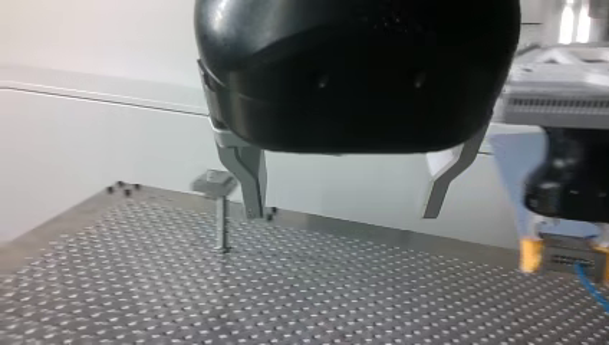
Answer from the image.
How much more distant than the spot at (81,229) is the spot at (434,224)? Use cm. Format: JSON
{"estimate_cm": 53.7}
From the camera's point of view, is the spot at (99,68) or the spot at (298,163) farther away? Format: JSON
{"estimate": "spot at (99,68)"}
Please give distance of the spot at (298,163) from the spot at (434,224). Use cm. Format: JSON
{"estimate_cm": 39.3}
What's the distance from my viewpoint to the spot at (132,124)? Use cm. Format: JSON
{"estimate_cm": 122.4}
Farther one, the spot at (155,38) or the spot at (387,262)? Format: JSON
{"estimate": "spot at (155,38)"}
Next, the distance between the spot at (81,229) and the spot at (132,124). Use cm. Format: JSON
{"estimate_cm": 69.3}
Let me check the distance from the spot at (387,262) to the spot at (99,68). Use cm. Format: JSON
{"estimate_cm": 120.9}
